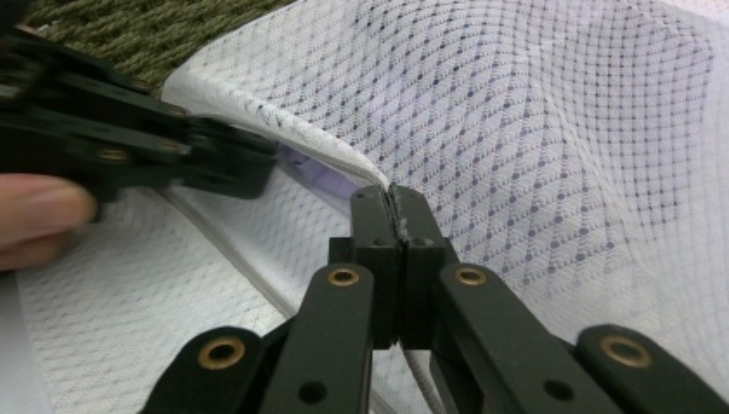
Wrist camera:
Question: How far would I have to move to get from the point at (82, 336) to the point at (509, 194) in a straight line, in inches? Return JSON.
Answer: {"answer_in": 7.8}

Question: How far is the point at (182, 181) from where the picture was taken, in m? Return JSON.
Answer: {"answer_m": 0.165}

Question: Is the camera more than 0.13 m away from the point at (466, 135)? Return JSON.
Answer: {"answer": true}

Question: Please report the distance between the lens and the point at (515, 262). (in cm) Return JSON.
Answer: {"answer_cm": 15.9}

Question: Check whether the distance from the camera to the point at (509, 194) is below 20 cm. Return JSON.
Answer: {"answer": true}

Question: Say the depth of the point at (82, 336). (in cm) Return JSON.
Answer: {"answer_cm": 16.4}

